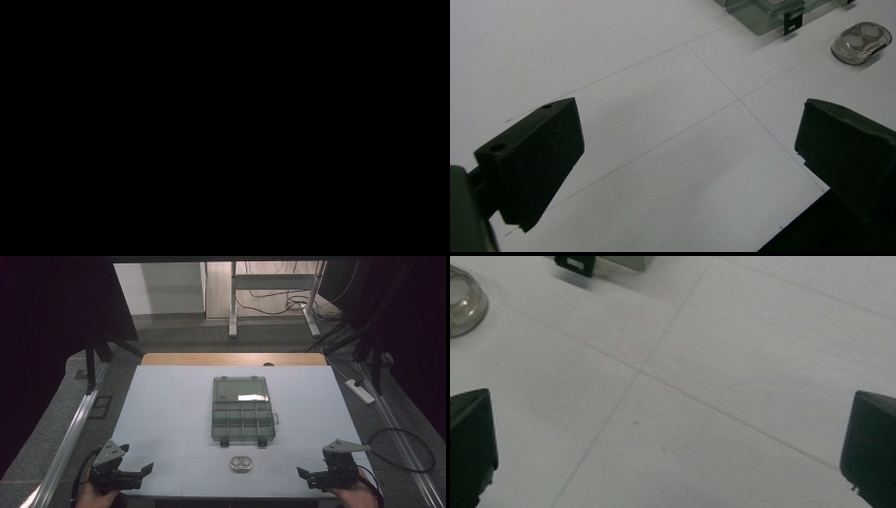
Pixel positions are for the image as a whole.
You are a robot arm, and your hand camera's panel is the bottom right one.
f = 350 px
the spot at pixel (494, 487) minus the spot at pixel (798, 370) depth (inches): -1
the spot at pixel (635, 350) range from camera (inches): 8
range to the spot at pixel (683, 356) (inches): 8
